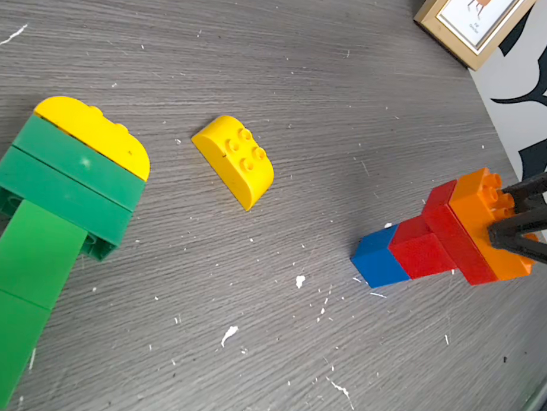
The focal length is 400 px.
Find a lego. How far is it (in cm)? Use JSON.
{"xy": [237, 157], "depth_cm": 27.4}
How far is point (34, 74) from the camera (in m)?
0.234
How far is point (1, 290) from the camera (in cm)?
16.1
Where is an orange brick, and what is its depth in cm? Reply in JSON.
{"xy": [479, 202], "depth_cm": 24.9}
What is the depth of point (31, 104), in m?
0.227
